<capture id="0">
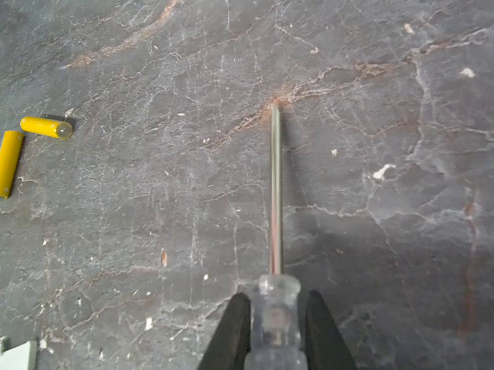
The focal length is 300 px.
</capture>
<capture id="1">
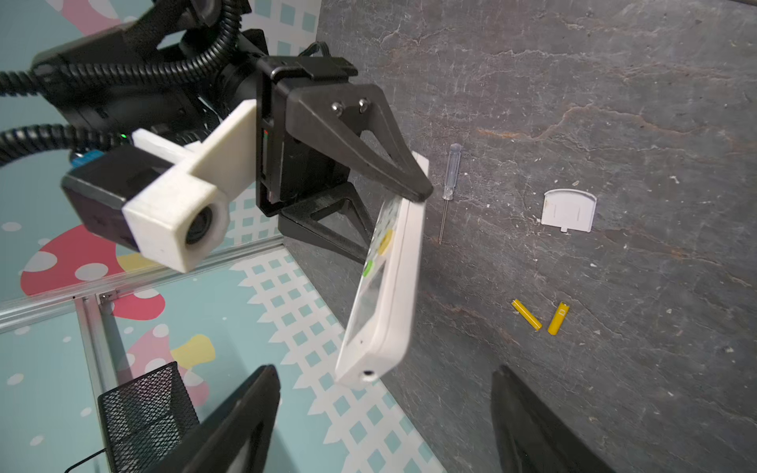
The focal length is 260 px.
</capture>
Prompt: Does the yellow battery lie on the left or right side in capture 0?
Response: left

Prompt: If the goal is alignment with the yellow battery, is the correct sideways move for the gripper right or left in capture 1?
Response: right

